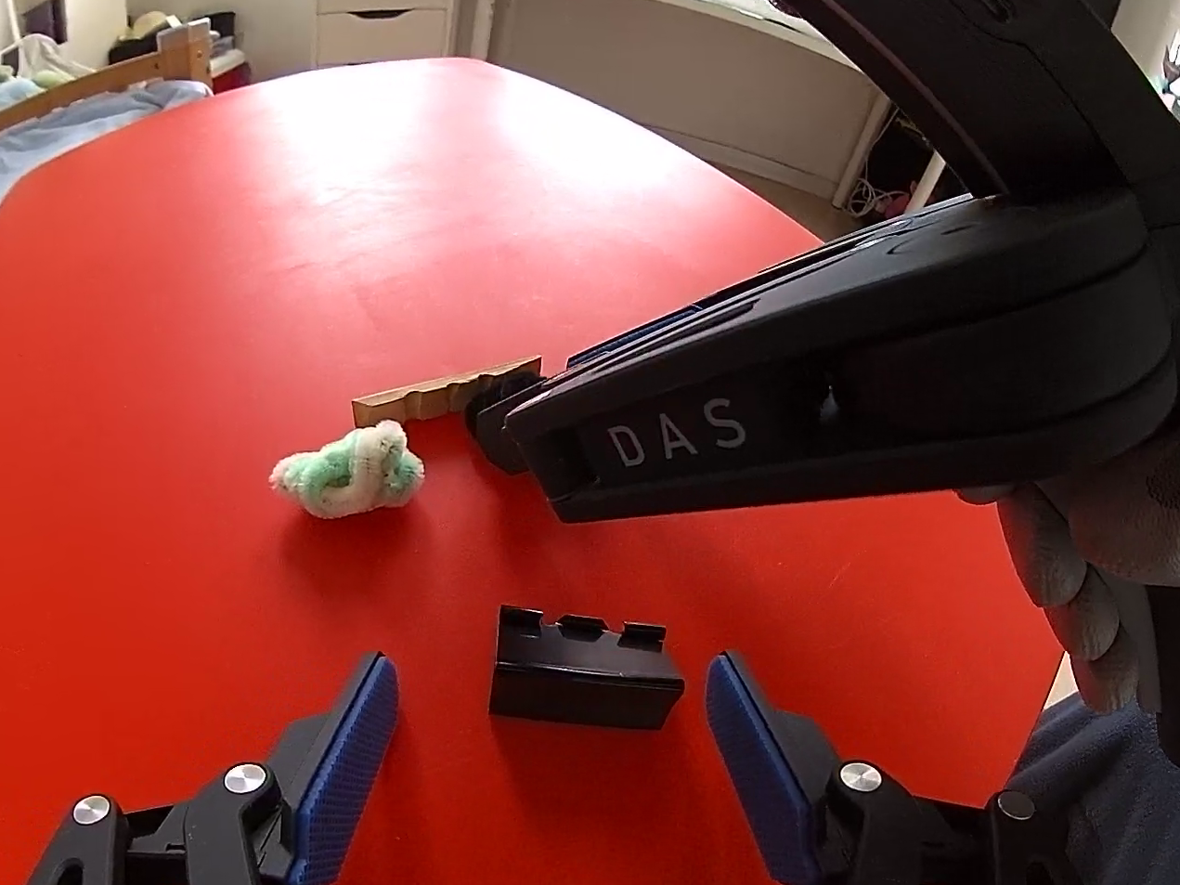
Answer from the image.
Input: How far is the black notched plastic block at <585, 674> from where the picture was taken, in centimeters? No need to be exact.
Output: 12 centimeters from the camera.
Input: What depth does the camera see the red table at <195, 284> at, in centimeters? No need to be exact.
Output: It's 20 centimeters away.
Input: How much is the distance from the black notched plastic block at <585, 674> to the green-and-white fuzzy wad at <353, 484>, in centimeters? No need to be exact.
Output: Close to 7 centimeters.
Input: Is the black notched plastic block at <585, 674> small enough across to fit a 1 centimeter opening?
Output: No.
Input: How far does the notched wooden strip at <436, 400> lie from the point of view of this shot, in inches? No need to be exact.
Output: Roughly 7 inches from the viewpoint.
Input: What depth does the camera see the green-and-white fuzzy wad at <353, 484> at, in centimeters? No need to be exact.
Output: Estimated at 14 centimeters.
